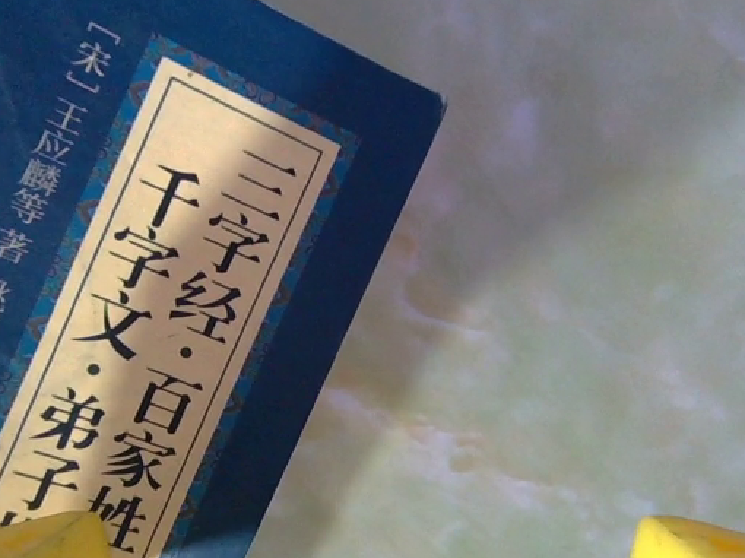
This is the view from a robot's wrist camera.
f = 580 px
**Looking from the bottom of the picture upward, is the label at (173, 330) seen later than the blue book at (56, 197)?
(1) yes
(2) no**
2

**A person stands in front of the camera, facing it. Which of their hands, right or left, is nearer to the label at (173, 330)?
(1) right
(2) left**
1

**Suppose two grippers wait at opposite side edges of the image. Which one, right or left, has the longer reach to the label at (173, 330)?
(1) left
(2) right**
2

